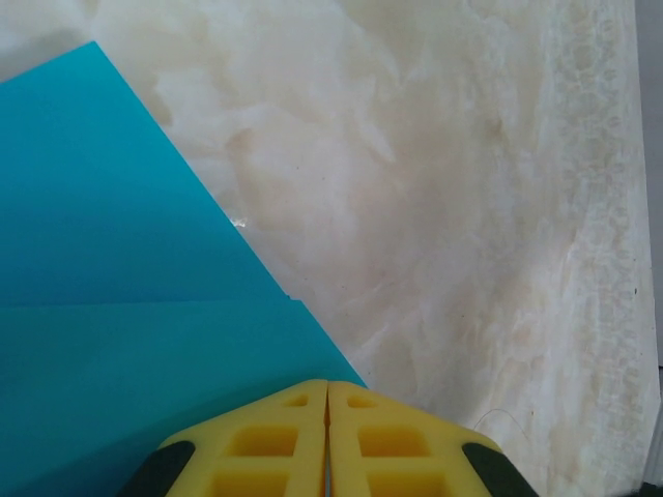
does the spot at pixel (103, 259) sit further than 10 cm away from the lens
Reply YES or NO.
NO
Not the pixel distance, the real one: how far is the spot at pixel (232, 349) from the spot at pixel (278, 369) (centimetres)? Digits only.
1.2
Depth to the spot at pixel (569, 69), please. In centimetres, please. Digits only.
25.4
Estimate the true distance between the spot at pixel (569, 69) and the spot at pixel (157, 165). In centimetres, please. Digits only.
27.7
Estimate how far from the lens the spot at pixel (278, 369) is. In centimetres, please. Digits only.
8.5
